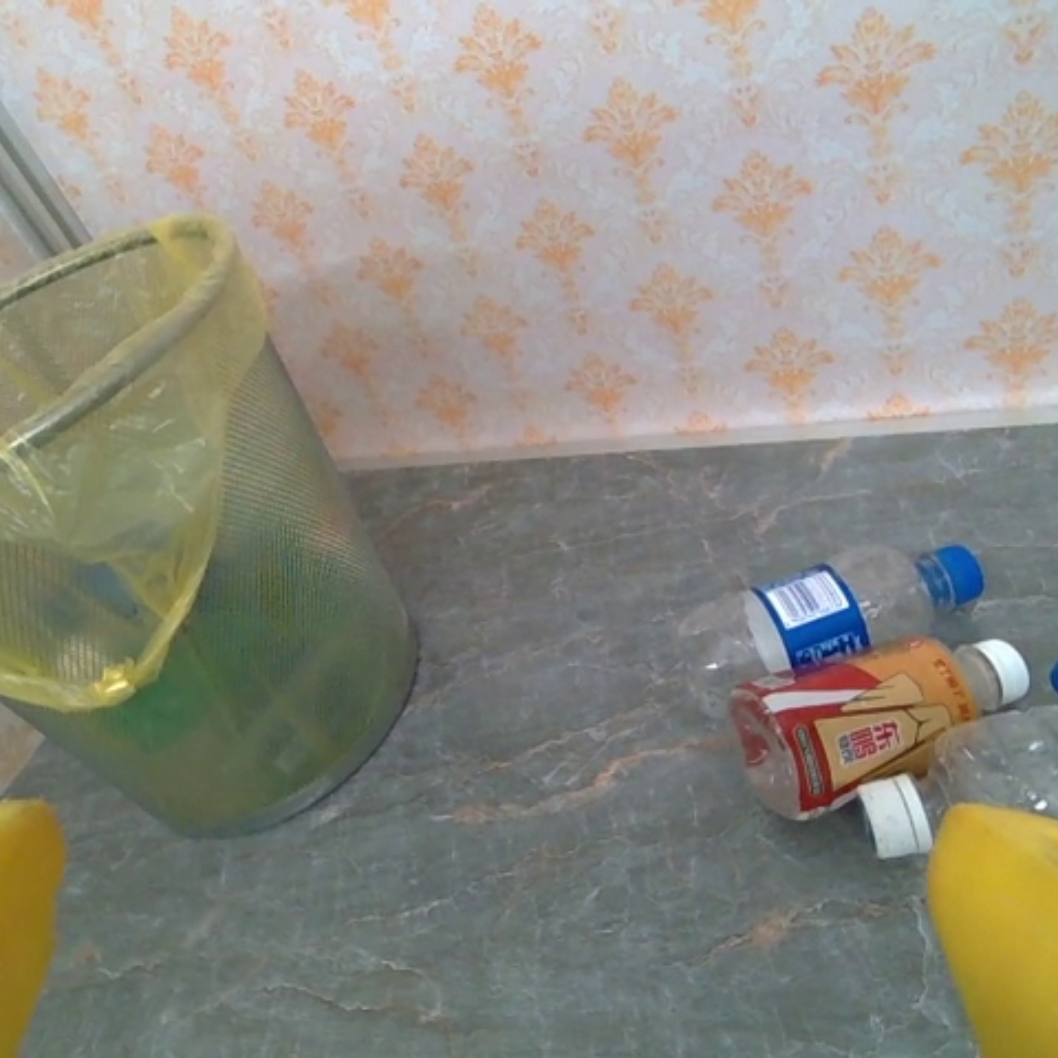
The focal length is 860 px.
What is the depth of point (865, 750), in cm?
36.5
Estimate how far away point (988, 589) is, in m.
0.460
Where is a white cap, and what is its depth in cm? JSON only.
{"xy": [895, 816], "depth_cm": 34.3}
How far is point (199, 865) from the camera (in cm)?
50.7
